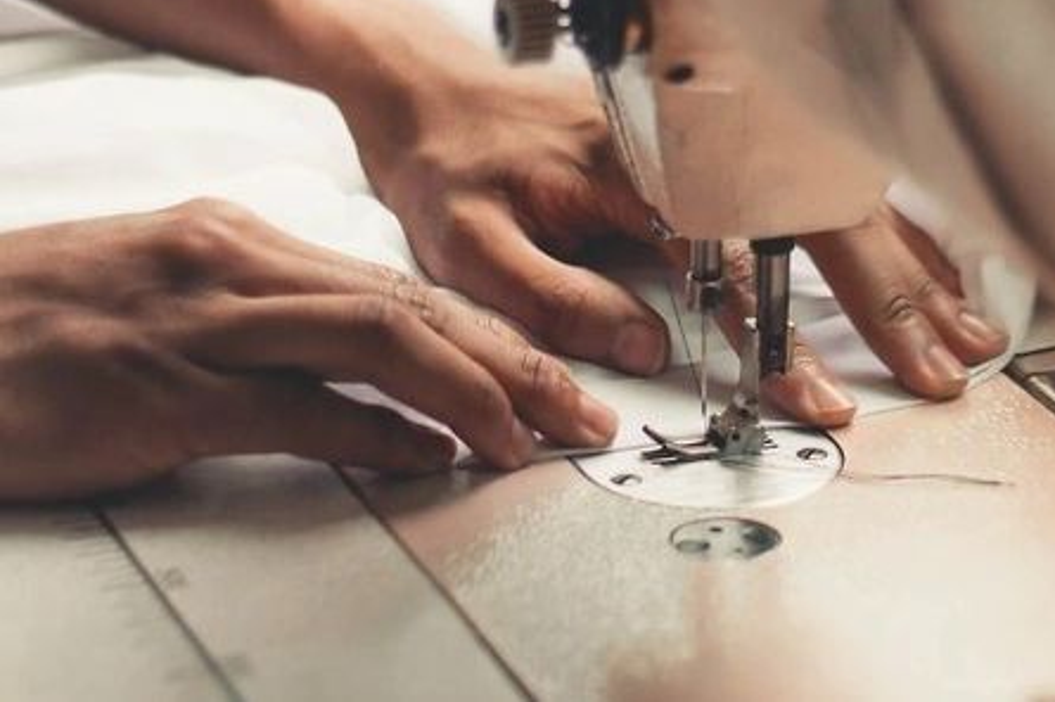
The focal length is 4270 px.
Q1. Now find how far the surface at (968, 387) is from the needle seen at (702, 368).
A: 21.5 centimeters
B: 6.8 centimeters
C: 12.1 centimeters
A1. B

Q2. What depth does the camera see the presser foot seen at (710, 444) at?
A: 25.2 centimeters
B: 50.3 centimeters
C: 100.4 centimeters
D: 12.6 centimeters
A2. C

Q3. Give me the range from the camera to the silver metal part seen at (719, 470).
A: 161.0 centimeters
B: 422.2 centimeters
C: 99.4 centimeters
D: 260.7 centimeters
A3. C

